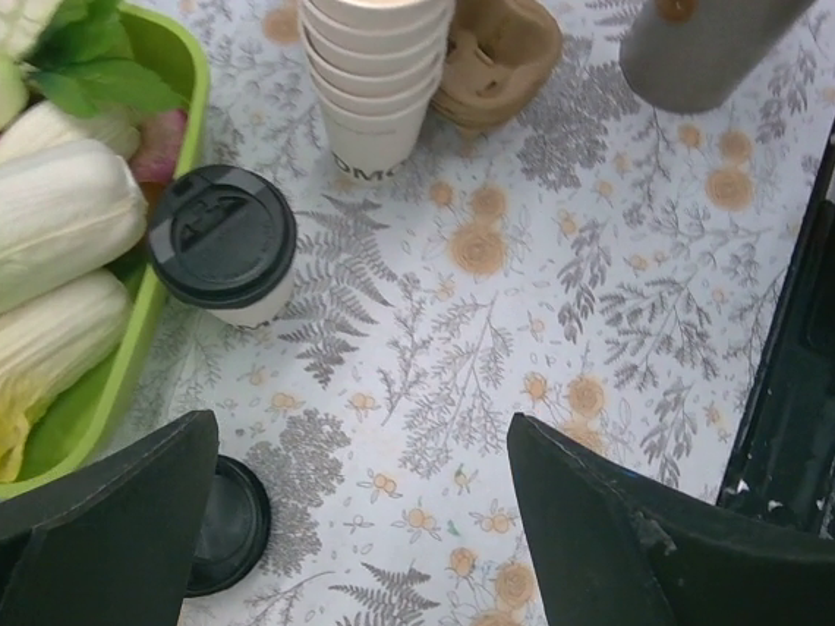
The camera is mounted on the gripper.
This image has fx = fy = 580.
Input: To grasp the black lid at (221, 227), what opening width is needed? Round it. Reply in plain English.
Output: The black lid at (221, 227): about 8 centimeters.
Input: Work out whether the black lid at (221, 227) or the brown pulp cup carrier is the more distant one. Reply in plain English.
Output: The brown pulp cup carrier, by depth.
